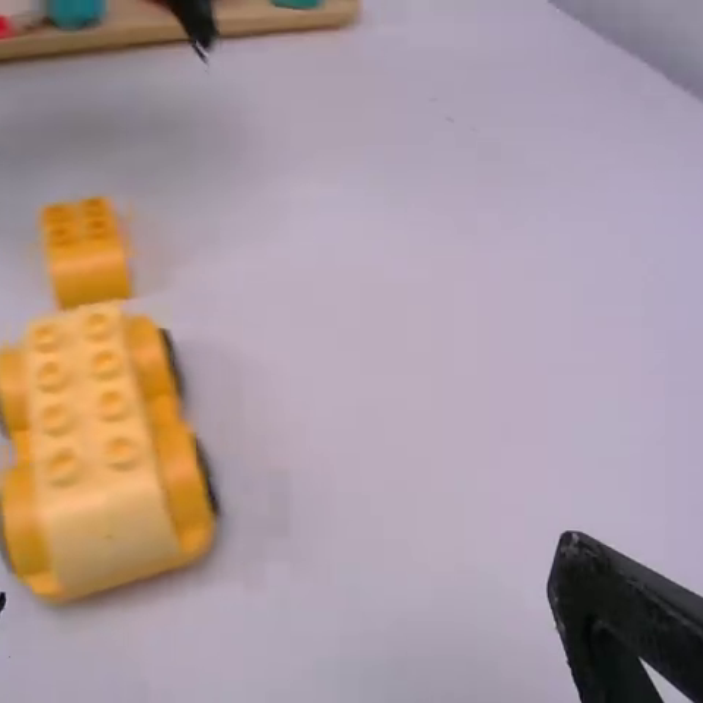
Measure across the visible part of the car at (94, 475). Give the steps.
True size ≈ 8.7 cm
Endpoints: (46, 318), (127, 583)
Apparent size = √((127 − 46)² + (583 − 318)²) = 277 px
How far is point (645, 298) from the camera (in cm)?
25.7
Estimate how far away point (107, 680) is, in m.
0.158
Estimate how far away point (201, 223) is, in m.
0.283
